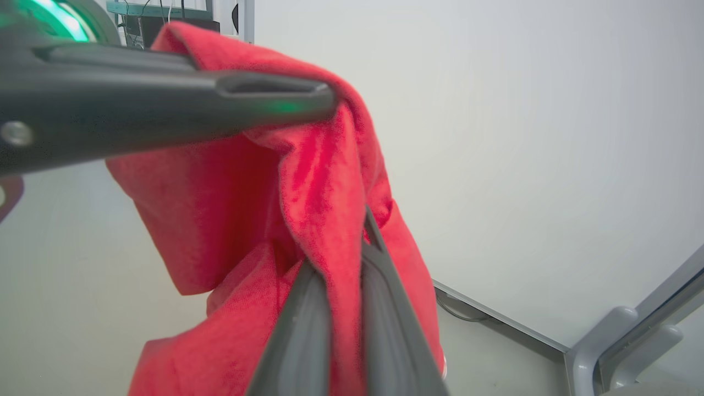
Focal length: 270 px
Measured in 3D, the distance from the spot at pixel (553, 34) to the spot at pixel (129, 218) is 108.1 cm.
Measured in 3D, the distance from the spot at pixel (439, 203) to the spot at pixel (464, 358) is 35.9 cm.
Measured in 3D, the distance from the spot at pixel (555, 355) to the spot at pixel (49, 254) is 128.2 cm.
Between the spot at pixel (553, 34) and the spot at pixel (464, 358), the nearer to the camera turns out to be the spot at pixel (553, 34).
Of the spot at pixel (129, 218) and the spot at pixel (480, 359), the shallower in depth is the spot at pixel (480, 359).
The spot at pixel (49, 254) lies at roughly 63.0 cm from the camera.
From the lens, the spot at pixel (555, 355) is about 63.9 cm away.
